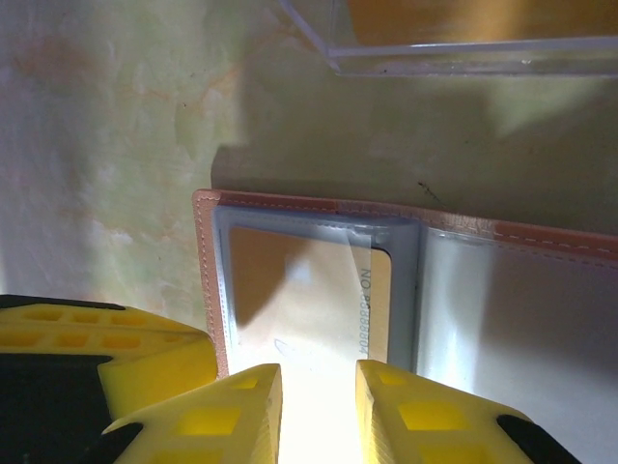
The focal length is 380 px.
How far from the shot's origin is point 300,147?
11.3 centimetres

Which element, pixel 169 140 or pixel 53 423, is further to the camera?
pixel 169 140

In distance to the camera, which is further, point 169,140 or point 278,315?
point 169,140

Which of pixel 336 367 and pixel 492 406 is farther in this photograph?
pixel 336 367

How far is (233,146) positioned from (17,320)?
0.270ft

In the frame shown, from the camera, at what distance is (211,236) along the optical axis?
0.476 ft

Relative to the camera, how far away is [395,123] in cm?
9.6

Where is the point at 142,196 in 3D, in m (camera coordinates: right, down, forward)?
(-0.074, -0.016, 0.164)

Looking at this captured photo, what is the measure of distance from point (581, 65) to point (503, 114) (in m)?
0.016

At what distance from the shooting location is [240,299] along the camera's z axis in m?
0.124

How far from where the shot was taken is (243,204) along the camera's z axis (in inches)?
4.81

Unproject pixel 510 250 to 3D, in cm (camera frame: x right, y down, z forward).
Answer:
(4.2, 0.4, 7.9)

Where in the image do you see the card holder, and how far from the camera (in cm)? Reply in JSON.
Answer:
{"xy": [206, 271], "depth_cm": 15.2}

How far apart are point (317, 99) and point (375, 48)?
0.83 inches

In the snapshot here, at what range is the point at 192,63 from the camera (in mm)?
129

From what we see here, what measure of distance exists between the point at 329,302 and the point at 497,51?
7.1 centimetres

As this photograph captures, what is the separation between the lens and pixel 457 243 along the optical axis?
0.086 meters

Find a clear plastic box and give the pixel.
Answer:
(463, 43)

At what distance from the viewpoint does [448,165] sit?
0.300 feet
